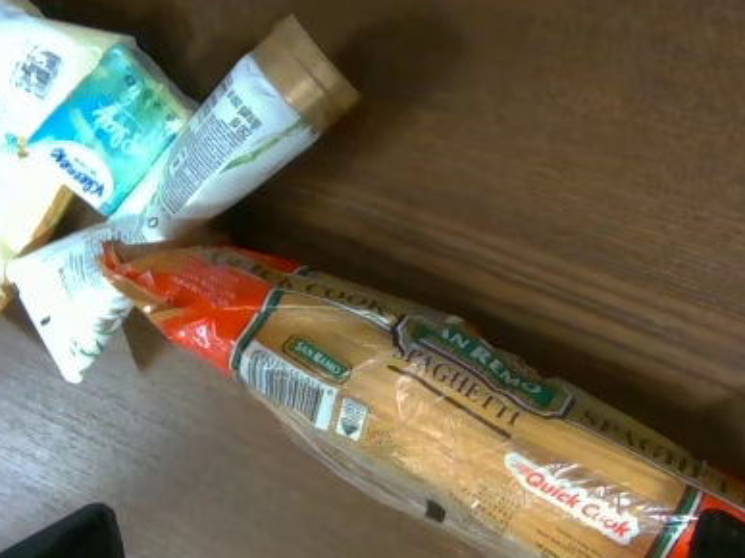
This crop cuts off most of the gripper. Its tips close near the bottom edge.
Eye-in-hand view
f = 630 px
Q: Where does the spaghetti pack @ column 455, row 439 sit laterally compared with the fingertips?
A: right by 1.9 centimeters
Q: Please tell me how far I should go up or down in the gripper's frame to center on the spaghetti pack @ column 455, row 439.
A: down by 6.7 centimeters
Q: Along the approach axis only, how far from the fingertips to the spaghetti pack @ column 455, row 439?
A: 11.8 centimeters
